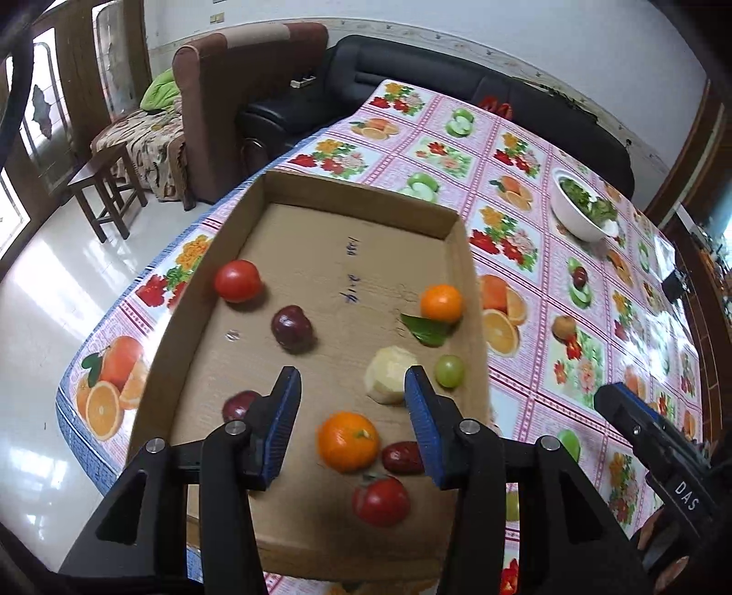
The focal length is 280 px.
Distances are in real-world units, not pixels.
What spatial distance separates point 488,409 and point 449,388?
0.042m

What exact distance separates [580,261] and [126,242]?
1918mm

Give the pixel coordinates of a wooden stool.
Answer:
(108, 192)

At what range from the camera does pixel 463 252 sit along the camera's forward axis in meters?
0.241

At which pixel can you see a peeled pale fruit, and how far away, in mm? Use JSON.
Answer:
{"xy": [389, 373], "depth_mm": 164}

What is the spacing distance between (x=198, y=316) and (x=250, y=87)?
1.366 meters

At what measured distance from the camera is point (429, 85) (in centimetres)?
109.0

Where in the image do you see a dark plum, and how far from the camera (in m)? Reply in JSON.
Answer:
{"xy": [293, 327], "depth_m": 0.182}

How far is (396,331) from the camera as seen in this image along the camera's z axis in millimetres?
217

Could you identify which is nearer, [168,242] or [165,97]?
[168,242]

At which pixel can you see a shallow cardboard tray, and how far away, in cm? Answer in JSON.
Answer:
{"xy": [357, 202], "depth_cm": 26.9}

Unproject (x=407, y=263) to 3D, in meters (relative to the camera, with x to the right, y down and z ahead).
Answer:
(0.051, -0.034, 0.258)

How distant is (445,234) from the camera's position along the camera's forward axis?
10.97 inches

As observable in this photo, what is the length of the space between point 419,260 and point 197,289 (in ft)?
0.642

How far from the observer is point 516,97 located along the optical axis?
94.4 cm

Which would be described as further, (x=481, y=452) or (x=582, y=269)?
(x=582, y=269)

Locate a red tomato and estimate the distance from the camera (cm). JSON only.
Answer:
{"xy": [238, 281], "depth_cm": 19.0}

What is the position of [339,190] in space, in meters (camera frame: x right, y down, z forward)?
(-0.012, -0.107, 0.262)

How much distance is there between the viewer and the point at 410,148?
384 millimetres

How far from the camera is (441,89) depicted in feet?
3.543

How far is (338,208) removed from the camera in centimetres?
27.7

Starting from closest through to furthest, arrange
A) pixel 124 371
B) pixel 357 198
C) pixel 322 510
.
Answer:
1. pixel 322 510
2. pixel 124 371
3. pixel 357 198

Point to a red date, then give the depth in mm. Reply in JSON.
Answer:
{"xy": [403, 458], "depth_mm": 150}
